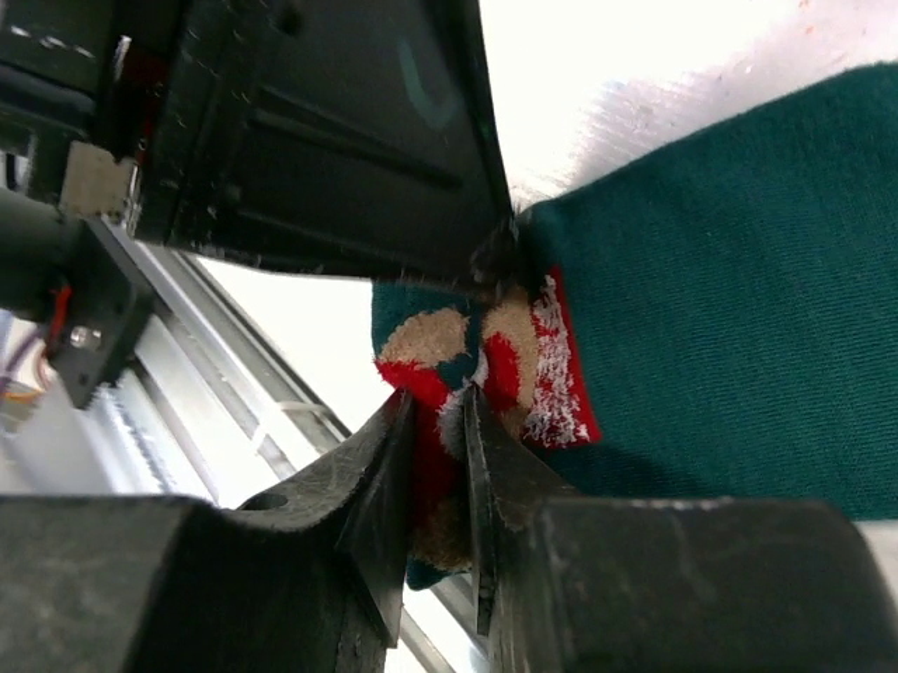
How far are the fingers' ends from the fabric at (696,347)?
A) 66 mm
B) 33 mm
C) 8 mm
D) 16 mm
A)
